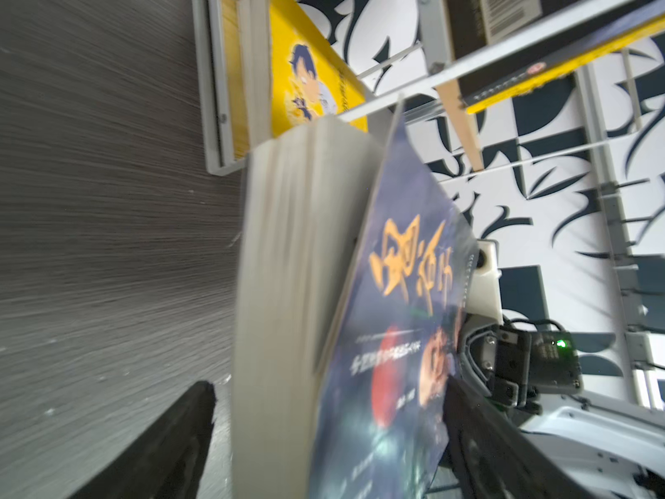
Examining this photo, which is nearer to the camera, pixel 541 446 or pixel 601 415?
pixel 601 415

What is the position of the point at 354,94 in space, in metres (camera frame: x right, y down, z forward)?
(0.029, -0.194, 0.366)

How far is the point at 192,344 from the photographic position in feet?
0.724

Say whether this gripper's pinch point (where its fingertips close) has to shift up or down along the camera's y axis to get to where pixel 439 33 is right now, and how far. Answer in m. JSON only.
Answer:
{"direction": "up", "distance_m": 0.152}

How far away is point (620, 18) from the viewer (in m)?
0.129

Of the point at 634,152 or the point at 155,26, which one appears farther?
the point at 634,152

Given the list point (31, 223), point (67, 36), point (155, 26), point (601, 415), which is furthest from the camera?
point (601, 415)

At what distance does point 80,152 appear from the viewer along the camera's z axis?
6.73 inches

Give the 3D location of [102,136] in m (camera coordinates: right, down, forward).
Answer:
(-0.155, -0.072, 0.182)

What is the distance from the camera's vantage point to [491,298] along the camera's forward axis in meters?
0.279

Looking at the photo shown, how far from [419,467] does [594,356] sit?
0.830 metres

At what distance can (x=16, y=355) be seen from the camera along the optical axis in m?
0.140

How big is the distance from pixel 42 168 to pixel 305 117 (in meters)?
0.197

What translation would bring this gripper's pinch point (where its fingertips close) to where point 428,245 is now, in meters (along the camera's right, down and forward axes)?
(0.043, -0.049, 0.023)

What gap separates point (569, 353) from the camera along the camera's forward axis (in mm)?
292

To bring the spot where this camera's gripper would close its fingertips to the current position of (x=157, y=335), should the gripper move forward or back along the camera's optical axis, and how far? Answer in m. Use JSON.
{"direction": "forward", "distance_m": 0.102}

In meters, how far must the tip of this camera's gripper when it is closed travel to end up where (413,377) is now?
0.045

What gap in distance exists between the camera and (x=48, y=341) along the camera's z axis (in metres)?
0.151

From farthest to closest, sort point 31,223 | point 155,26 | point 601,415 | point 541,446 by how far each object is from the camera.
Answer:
point 541,446
point 601,415
point 155,26
point 31,223

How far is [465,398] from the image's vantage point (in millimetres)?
87

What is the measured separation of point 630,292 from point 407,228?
86.4cm

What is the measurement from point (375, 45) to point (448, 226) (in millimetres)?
544

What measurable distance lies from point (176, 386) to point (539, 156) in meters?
0.913

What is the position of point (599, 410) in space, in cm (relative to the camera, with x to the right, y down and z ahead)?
(32.1, 18.1, 35.1)

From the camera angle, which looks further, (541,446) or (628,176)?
(628,176)

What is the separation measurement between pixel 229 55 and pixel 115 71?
90 mm

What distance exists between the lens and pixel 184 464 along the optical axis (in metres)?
0.081
